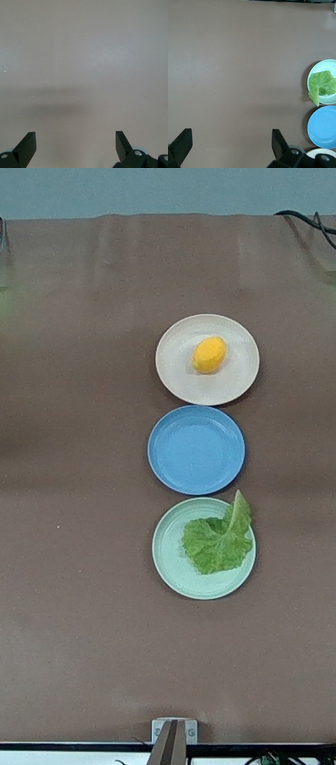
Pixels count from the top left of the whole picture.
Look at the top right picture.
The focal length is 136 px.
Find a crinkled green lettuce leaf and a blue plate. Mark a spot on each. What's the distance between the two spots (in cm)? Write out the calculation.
Crinkled green lettuce leaf: at (322, 84), depth ≈ 60.1 cm
Blue plate: at (329, 126), depth ≈ 62.6 cm
Difference across the image ≈ 20.4 cm
Depth difference = 62.6 − 60.1 = 2.5 cm
Total distance = √(difference across the image² + depth difference²) = √(20.4² + 2.5²) = 20.6 cm
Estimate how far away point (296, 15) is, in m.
0.60
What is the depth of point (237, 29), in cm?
59.5
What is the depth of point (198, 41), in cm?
59.4
